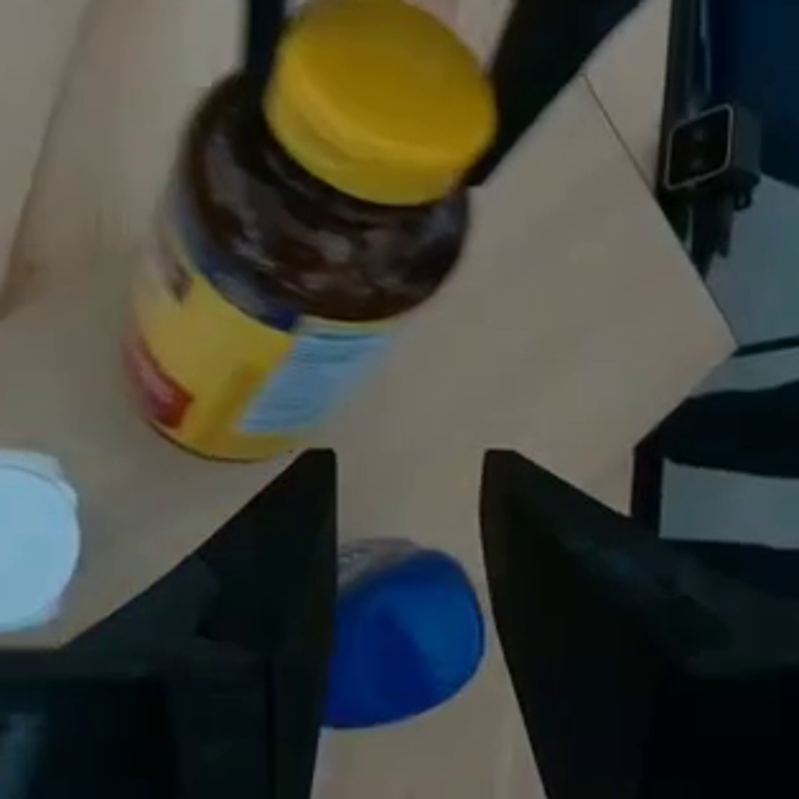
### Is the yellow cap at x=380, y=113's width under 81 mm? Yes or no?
yes

